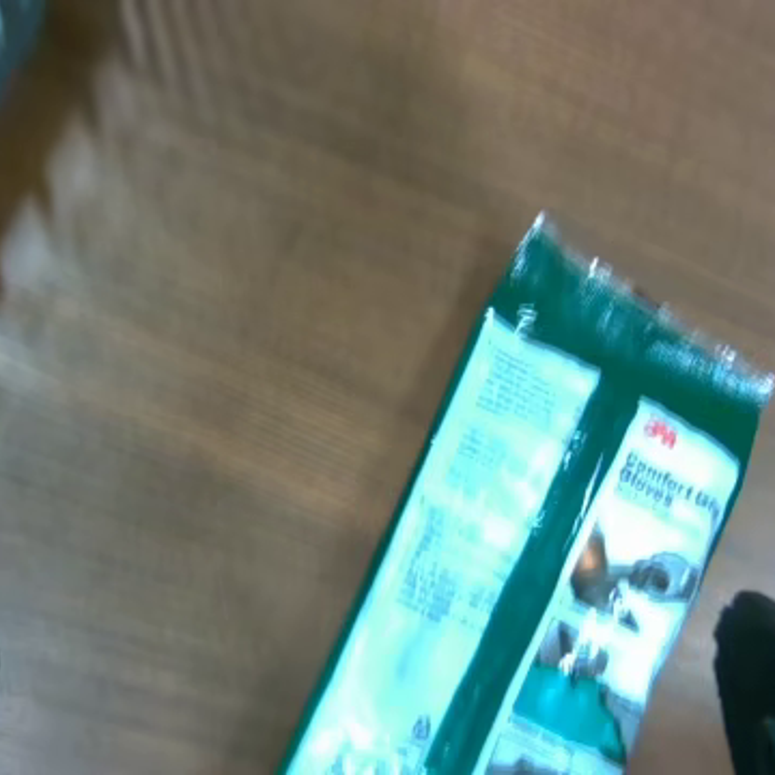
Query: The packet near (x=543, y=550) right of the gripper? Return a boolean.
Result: True
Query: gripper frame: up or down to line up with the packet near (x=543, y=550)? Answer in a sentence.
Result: For pointing at the packet near (x=543, y=550), the required vertical shift in the gripper frame is down.
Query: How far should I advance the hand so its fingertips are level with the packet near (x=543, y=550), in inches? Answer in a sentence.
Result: Moving straight along its axis, the tool tip reaches the level of the packet near (x=543, y=550) after 5.7 inches.
